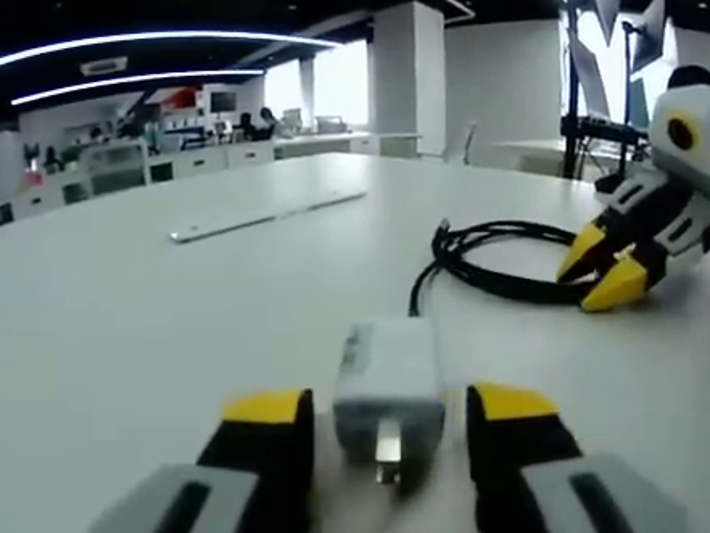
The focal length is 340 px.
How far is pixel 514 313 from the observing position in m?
0.194

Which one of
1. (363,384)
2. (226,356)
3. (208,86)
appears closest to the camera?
(363,384)

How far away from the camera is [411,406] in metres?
0.093

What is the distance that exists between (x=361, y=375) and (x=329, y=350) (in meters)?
0.075

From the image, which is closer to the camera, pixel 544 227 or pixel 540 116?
pixel 544 227

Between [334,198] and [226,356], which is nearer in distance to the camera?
[226,356]

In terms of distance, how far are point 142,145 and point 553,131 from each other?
4722 mm

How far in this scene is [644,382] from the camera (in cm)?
11.6

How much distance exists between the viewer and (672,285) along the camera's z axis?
0.190 meters

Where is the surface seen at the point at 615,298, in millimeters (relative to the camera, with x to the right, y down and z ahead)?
(161, 25, 166)

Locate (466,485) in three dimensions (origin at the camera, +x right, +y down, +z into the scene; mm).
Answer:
(36, 78, 96)

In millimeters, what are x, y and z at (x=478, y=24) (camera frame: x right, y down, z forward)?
(1837, -3647, 3961)

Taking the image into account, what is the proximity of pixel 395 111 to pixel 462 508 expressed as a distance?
4665mm

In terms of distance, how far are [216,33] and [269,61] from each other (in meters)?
2.268

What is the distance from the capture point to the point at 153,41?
3.846 metres

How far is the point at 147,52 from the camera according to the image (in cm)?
423.5

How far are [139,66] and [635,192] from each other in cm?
718.9

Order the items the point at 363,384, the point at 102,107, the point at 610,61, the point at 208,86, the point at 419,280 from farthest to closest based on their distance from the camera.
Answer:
the point at 208,86
the point at 102,107
the point at 610,61
the point at 419,280
the point at 363,384

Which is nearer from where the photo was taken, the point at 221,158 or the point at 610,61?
the point at 221,158

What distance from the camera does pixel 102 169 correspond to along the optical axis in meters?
1.578

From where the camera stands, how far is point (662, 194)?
0.537ft

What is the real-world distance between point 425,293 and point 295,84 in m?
6.893

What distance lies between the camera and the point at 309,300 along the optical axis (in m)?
0.227
